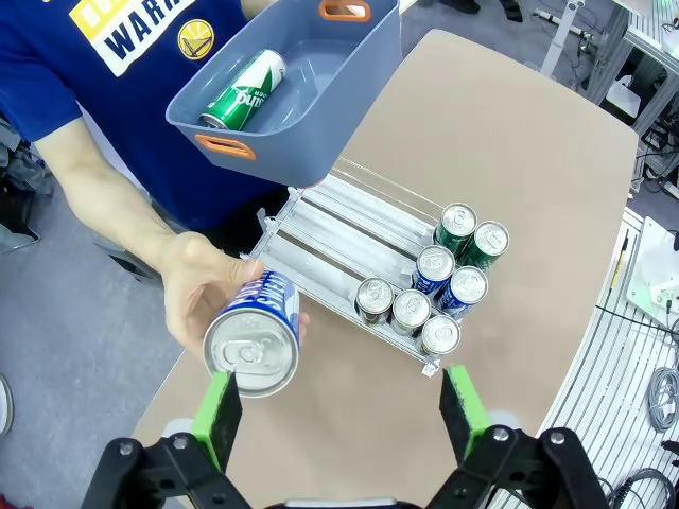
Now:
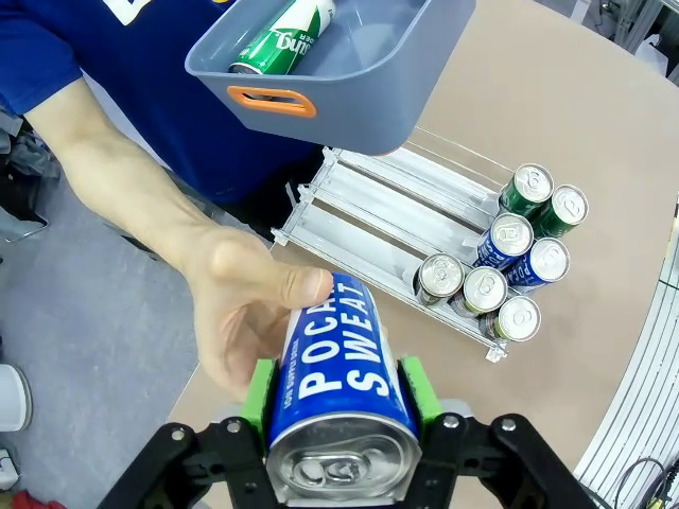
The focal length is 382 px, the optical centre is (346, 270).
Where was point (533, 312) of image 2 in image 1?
[453, 329]
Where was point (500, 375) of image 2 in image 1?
[433, 388]
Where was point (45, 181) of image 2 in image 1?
[38, 197]
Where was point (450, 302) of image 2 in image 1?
[389, 322]
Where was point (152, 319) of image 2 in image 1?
[133, 337]
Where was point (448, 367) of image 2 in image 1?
[387, 379]
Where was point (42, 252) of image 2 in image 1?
[32, 265]
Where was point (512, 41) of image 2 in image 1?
[467, 91]
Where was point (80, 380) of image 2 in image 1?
[61, 390]
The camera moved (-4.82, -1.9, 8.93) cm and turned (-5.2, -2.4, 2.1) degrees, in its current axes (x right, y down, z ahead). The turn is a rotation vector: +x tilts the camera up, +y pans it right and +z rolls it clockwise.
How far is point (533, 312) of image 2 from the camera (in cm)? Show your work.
In image 1: (453, 329)
Lens distortion: too large to triangulate
Depth by eye ≈ 40.1 cm
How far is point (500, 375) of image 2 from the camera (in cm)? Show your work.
In image 1: (433, 388)
Lens distortion: too large to triangulate
Depth by eye ≈ 50.9 cm
